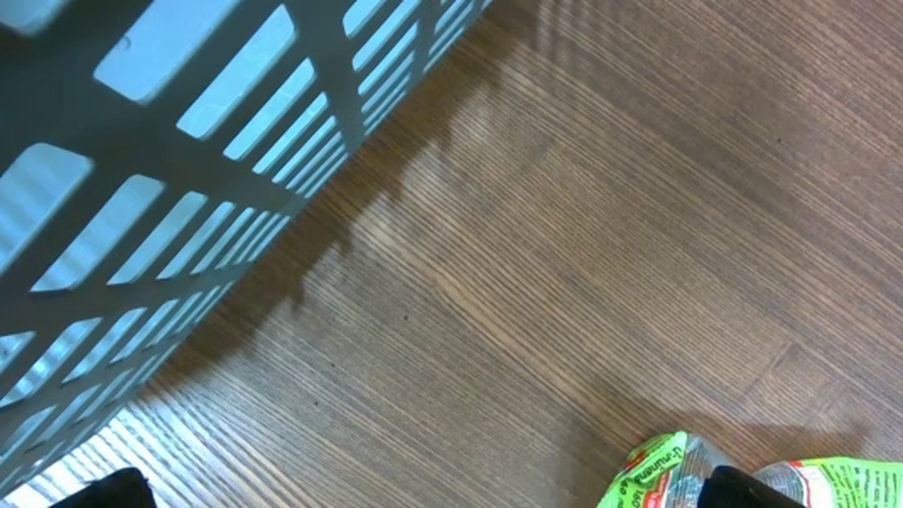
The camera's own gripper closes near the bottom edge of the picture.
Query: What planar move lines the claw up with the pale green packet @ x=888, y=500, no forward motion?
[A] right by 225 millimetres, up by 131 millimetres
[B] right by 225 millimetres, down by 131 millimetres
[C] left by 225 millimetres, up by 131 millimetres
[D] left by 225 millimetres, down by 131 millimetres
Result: B
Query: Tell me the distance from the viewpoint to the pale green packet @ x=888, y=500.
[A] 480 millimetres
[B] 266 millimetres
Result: B
